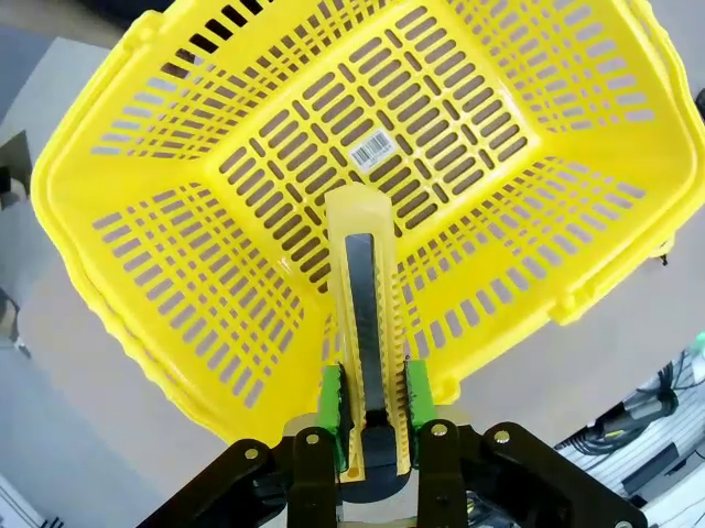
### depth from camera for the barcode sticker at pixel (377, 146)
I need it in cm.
34.5 cm.

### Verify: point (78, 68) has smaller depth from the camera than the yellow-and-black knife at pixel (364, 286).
No.

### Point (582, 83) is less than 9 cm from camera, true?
No.

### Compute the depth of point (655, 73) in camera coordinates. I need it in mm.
150 mm.

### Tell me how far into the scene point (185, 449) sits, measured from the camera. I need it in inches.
19.3 in.

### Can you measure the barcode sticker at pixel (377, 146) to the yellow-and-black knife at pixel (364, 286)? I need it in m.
0.247 m.

